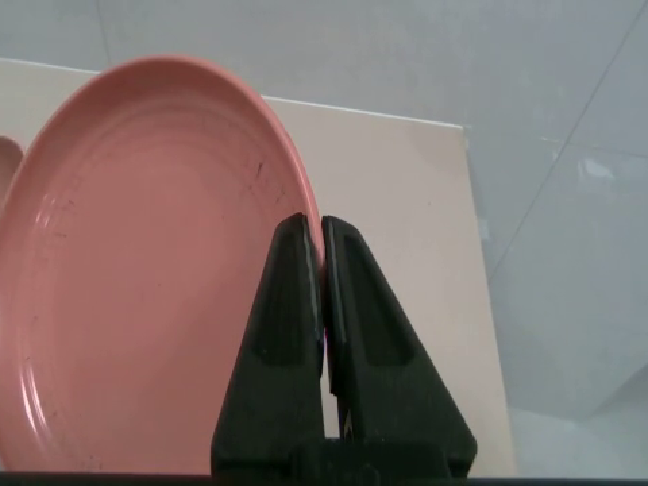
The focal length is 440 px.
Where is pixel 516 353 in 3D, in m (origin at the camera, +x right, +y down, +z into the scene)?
(0.459, 0.266, 1.111)

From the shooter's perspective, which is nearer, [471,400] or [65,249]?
[65,249]

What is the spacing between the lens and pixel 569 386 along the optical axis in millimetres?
1177

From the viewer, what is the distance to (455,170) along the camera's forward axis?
0.689 metres

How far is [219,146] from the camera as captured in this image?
0.523 ft

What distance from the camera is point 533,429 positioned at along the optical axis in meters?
1.240

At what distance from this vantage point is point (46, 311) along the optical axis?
0.614 feet

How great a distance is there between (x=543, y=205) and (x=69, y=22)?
87.1 cm

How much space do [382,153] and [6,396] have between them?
585mm

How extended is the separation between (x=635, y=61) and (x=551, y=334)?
61.3cm

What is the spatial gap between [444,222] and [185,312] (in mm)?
503

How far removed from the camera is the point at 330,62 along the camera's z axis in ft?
2.270

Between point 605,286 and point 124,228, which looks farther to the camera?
point 605,286

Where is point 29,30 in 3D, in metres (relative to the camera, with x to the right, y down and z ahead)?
(-0.494, -0.358, 0.690)

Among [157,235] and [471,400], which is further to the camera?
[471,400]

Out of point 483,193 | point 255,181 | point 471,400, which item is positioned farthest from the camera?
point 483,193

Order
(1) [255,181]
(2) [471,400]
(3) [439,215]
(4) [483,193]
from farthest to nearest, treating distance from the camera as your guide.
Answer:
(4) [483,193] → (3) [439,215] → (2) [471,400] → (1) [255,181]

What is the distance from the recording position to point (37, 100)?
671 millimetres

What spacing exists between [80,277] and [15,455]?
7.6 centimetres

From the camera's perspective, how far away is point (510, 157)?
771mm

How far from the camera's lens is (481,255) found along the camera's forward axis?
575mm

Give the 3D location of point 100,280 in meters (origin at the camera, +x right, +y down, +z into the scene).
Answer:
(-0.096, 0.016, 0.181)

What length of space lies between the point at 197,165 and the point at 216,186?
0.043 ft
